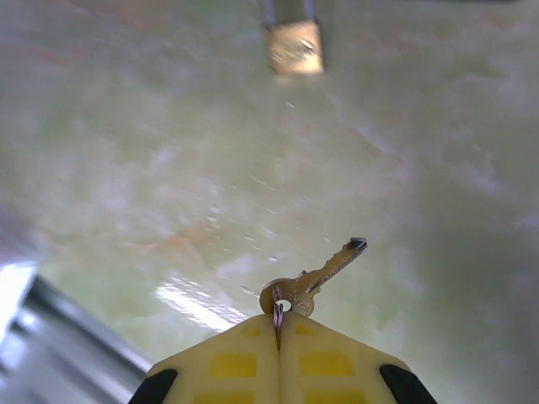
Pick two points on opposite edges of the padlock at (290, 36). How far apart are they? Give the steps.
Real size ≈ 2.9 cm
Endpoints: (267, 39), (320, 33)
Size in pixels = √((320 − 267)² + (39 − 33)²) = 53 px
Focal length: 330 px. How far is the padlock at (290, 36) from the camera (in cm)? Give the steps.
Distance from the camera = focal length × real size / size in pixels = 330 × 2.9 / 53 = 18.1 cm
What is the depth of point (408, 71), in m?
0.174
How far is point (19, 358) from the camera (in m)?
0.222
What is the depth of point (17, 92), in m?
0.264
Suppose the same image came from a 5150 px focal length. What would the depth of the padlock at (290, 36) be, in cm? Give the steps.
Distance from the camera = focal length × real size / size in pixels = 5150 × 2.9 / 53 = 281.8 cm
